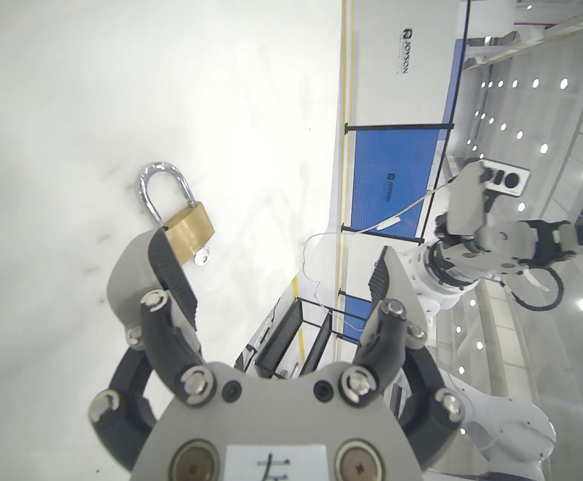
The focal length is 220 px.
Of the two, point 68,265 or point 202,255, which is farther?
point 202,255

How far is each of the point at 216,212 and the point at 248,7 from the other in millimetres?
190

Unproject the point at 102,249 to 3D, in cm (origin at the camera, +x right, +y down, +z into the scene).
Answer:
(-11.4, 0.5, 13.3)

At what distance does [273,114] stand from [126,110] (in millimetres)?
175

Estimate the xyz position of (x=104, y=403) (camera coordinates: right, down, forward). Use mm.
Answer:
(-56, 51, 63)

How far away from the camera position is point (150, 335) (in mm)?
71

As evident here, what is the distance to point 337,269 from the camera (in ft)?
12.80

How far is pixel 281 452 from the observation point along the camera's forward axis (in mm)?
48

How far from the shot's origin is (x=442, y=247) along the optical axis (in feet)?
0.79

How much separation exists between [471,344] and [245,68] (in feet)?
20.81

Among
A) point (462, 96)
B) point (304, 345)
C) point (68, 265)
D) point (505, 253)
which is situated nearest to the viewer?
point (68, 265)

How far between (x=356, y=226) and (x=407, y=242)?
0.75 m

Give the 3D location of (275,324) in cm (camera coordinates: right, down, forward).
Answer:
(-7.0, 79.9, 207.0)

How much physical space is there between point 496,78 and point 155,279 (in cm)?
712.2

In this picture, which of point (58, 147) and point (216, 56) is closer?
point (58, 147)

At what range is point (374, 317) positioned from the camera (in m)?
0.09

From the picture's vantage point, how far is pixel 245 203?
0.25 m

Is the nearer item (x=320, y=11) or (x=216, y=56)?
(x=216, y=56)

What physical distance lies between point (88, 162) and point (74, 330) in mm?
103

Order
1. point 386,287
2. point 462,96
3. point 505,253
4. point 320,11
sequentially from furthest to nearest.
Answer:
1. point 462,96
2. point 320,11
3. point 505,253
4. point 386,287

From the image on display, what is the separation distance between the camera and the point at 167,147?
15.5cm

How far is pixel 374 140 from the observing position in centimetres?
262.6

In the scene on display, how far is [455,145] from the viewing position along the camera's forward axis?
16.943 feet
